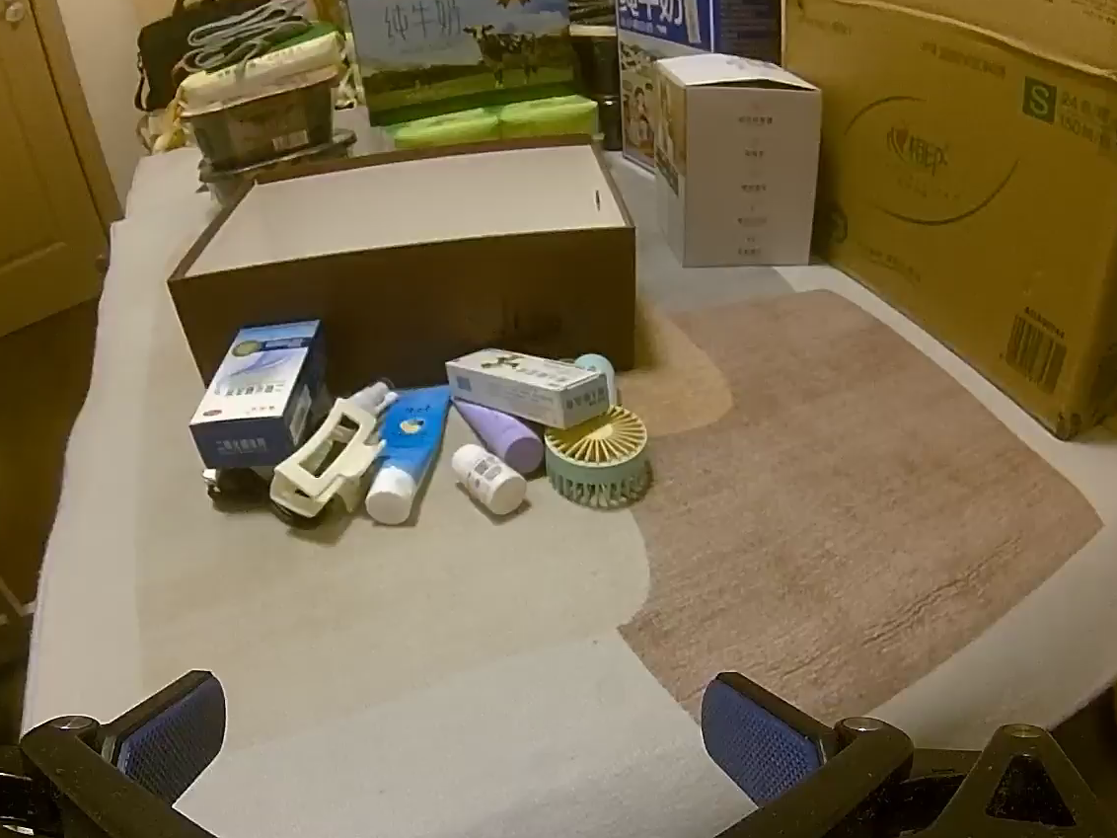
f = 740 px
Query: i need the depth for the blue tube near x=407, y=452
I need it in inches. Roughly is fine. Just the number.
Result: 19
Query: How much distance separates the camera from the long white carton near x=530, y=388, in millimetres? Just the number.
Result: 443
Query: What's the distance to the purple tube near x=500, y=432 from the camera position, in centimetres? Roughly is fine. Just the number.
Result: 47
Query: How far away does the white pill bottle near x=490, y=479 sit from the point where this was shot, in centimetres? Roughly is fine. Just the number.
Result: 44
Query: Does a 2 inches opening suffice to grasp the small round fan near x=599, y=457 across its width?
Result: no
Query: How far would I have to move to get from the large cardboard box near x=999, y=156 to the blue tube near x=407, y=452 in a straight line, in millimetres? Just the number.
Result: 492
